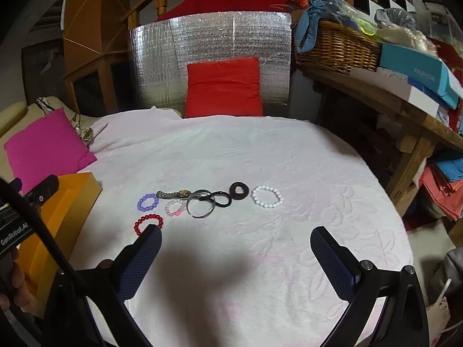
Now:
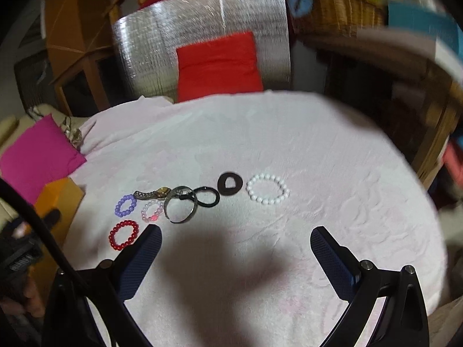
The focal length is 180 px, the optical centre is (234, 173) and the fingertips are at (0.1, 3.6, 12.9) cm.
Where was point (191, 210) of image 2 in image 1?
[210, 208]
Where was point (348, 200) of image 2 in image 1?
[327, 208]
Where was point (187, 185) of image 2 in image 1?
[207, 189]
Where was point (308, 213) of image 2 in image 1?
[296, 215]
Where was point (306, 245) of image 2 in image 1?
[296, 237]
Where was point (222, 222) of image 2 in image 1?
[234, 218]
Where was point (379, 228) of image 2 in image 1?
[350, 229]
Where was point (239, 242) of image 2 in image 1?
[247, 232]
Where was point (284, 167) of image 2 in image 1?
[279, 181]
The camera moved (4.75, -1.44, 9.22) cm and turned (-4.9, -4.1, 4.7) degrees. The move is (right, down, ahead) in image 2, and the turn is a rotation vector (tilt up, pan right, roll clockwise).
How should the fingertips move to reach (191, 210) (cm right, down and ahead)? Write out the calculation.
Same point in image 1: (210, 208)
Lens distortion: small
Corrected for the turn = (210, 208) rotated by (4.9, 4.1, -4.7) degrees = (225, 193)
Disparity in x = 225 - 191 = 34 px
Pixels from centre = 225 - 234 = -9 px
Depth = (focal length × move right - pixels from centre × move ahead) / disparity = (180 × 4.75 - (-9) × 9.22) / 34 = (855 - (-82.98)) / 34 = 937.98 / 34 = 27.6 cm
Right of the camera ≈ -6.8 cm
Down from the camera ≈ 5.9 cm
Offset = (right, down, depth) - fingertips = (-6.8, 5.9, 27.6) - (0.1, 3.6, 12.9) = (-6.9, 2.3, 14.7) cm
Between the fingers? no
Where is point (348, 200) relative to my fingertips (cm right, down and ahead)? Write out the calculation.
Same point in image 1: (327, 208)
Lens distortion: significant, but it mostly cancels in the depth
Corrected for the turn = (327, 208) rotated by (4.9, 4.1, -4.7) degrees = (345, 185)
Disparity in y = 185 - 200 = -15 px
Pixels from centre = 185 - 173 = 12 px
Depth = (focal length × move down - pixels from centre × move ahead) / disparity = (180 × (-1.44) - 12 × 9.22) / (-15) = (-259.2 - 110.64) / (-15) = -369.84 / (-15) = 24.7 cm
Right of the camera ≈ 18.5 cm
Down from the camera ≈ 4.3 cm
Offset = (right, down, depth) - fingertips = (18.5, 4.3, 24.7) - (0.1, 3.6, 12.9) = (18.4, 0.7, 11.8) cm
Between the fingers? no
